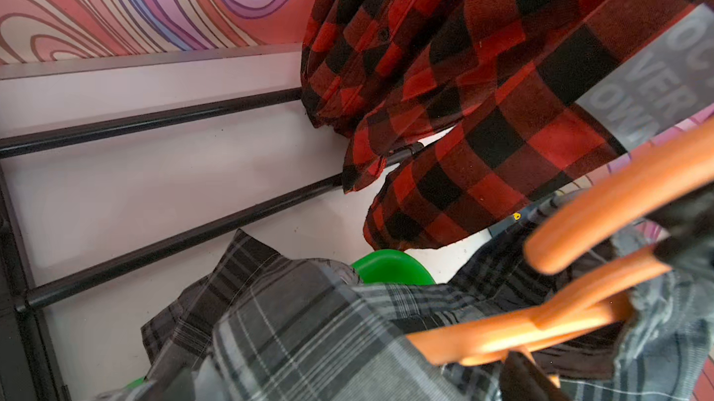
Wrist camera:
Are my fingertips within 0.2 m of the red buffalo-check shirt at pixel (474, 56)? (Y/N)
N
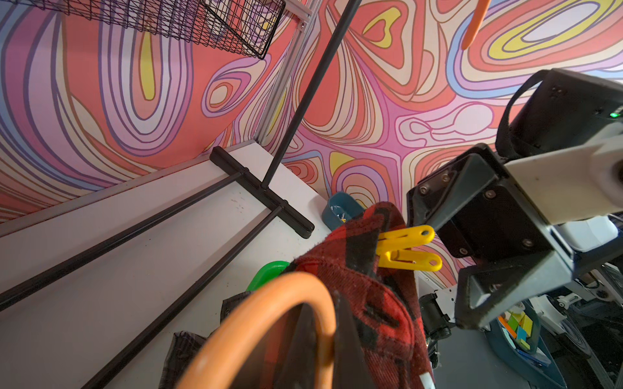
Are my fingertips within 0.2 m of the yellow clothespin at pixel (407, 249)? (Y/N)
Y
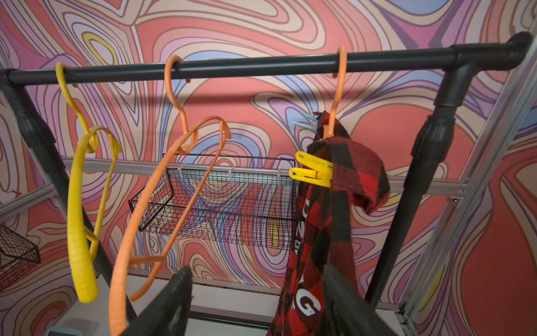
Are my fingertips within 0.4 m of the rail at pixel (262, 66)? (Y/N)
Y
